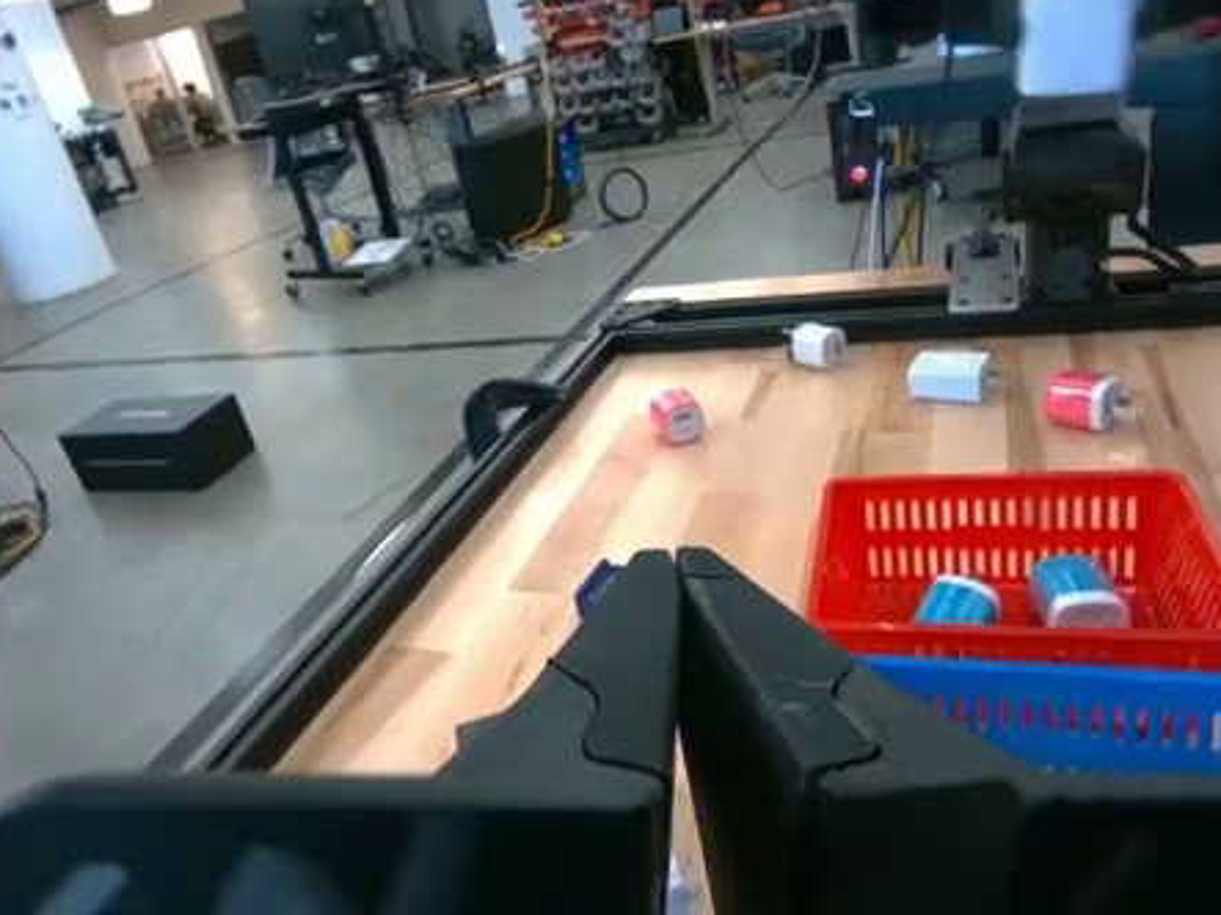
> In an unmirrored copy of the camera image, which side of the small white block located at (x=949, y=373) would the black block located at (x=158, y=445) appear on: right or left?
Left.
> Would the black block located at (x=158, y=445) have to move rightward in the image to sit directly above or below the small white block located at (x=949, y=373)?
Yes.
